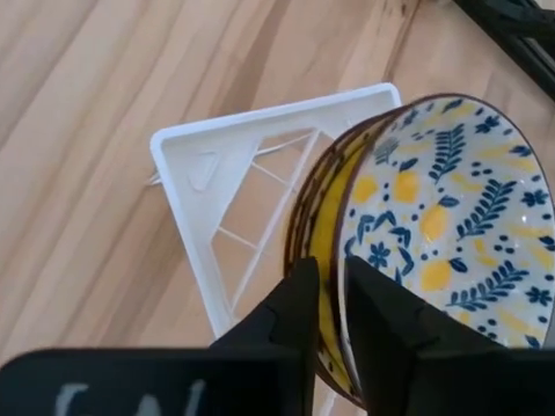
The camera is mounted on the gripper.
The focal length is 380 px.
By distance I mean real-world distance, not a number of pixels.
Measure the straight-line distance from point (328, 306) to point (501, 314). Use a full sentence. A straight line from point (328, 306) to point (501, 314) would be 10.5 centimetres long.
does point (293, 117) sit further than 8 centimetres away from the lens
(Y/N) Y
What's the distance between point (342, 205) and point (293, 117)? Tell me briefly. The distance from point (342, 205) to point (293, 117) is 9.0 centimetres.
